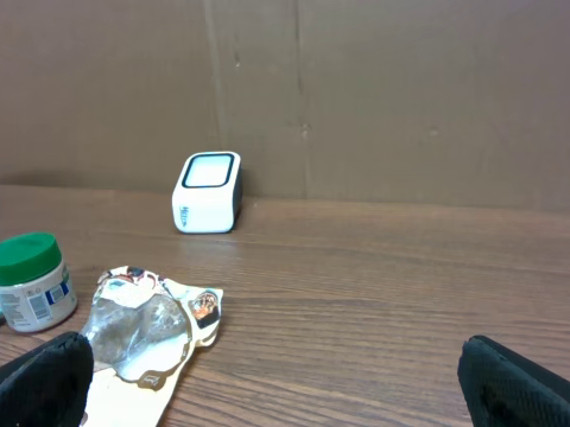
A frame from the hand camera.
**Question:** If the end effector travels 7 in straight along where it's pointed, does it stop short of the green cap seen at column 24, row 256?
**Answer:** Yes.

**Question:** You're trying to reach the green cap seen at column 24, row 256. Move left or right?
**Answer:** left

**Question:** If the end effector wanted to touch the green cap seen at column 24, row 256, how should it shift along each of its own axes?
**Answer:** 9.8 in left, 4.8 in down and 9.7 in forward.

